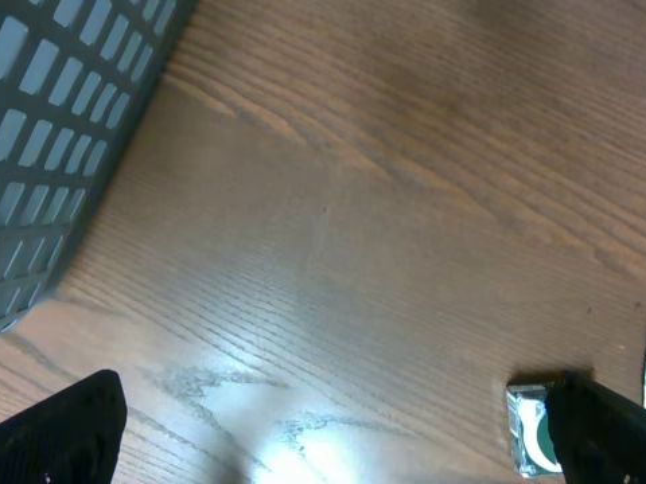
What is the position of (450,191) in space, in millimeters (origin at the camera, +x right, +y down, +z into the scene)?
(101, -40, 344)

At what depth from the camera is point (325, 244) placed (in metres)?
0.349

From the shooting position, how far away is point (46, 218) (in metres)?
0.281

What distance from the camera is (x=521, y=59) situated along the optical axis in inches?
13.36

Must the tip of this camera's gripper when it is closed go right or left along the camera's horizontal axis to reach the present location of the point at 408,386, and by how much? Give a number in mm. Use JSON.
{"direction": "right", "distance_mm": 68}

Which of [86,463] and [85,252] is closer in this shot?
[86,463]

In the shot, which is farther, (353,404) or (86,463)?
(353,404)

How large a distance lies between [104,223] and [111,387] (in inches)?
11.72

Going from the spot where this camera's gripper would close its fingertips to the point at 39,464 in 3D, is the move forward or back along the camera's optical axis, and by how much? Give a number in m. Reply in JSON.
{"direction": "back", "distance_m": 0.021}

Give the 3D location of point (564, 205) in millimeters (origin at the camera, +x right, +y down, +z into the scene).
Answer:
(191, -29, 340)

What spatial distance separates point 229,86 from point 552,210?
0.275 meters

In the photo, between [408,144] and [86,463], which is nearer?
[86,463]

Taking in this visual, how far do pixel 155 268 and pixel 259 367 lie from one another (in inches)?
4.58

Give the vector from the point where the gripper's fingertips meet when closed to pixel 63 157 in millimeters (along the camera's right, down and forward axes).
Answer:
(-157, -85, 170)

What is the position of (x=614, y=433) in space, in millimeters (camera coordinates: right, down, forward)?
(47, 31, 68)

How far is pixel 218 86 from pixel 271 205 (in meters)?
0.104

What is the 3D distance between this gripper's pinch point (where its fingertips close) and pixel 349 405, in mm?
274

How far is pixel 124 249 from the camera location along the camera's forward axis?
357 mm

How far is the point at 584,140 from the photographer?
13.31 inches

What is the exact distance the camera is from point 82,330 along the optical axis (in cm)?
36.0

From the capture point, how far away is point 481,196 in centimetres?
34.3

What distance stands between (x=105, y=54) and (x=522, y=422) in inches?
14.76

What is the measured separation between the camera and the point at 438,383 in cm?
34.7

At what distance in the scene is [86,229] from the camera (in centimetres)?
35.3

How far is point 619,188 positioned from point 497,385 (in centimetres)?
18.3
